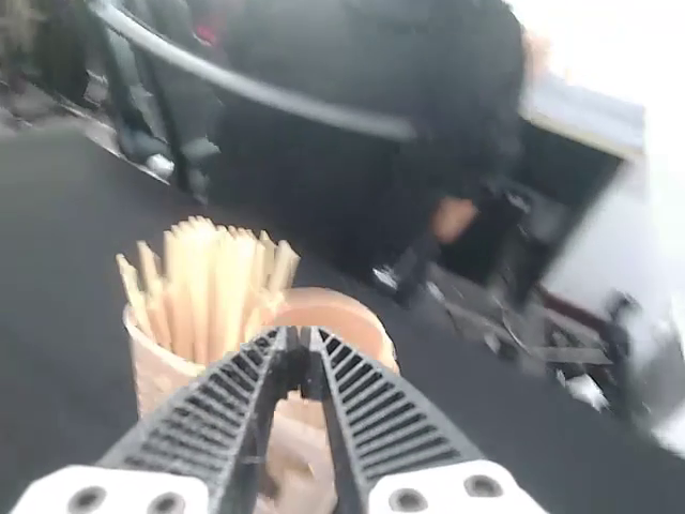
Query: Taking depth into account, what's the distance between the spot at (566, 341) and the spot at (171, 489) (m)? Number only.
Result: 1.781
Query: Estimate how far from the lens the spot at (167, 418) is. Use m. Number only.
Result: 0.090
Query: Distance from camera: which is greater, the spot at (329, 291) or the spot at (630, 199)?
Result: spot at (630, 199)
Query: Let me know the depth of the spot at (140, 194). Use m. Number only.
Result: 0.579
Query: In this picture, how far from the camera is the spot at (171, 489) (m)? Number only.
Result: 0.072
